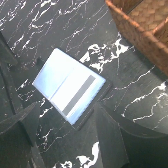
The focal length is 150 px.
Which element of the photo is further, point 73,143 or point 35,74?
point 35,74

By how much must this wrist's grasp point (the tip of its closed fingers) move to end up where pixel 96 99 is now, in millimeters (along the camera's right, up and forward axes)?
(38, -6, 109)

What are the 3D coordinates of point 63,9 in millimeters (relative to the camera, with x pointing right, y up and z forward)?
(-48, 174, 353)

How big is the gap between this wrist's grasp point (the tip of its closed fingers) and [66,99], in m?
0.13

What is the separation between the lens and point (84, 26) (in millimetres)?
314

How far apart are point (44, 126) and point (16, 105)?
0.11 meters

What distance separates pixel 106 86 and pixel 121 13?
0.377 ft

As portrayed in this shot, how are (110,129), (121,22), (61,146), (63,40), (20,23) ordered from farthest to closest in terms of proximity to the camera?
(20,23), (63,40), (61,146), (121,22), (110,129)

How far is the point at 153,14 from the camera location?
0.25 m

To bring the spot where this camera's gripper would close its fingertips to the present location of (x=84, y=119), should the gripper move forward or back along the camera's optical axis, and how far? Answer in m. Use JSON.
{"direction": "forward", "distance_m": 0.113}

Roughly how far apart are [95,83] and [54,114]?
10.3 cm

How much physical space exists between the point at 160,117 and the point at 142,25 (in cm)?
14.5

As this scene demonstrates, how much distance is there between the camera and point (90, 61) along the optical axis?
287 mm

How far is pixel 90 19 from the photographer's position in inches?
12.25

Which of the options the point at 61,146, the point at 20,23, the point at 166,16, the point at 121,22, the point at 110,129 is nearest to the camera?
the point at 110,129

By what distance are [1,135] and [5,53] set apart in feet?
0.84

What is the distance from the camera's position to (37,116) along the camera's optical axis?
0.428ft

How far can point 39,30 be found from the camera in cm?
37.6

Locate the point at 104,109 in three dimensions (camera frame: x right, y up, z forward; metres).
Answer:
(0.015, -0.020, 0.116)

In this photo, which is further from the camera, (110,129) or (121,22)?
(121,22)

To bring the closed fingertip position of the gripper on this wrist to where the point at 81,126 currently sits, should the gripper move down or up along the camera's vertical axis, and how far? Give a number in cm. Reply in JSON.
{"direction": "down", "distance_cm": 5.3}

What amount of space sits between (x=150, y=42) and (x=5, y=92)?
0.36 m

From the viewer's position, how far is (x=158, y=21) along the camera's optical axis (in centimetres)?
24.7

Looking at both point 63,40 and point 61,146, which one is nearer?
point 61,146

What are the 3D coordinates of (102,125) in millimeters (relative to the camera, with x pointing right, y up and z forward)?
(14, -31, 114)

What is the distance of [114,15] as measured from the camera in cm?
21.6

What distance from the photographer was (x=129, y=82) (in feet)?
0.81
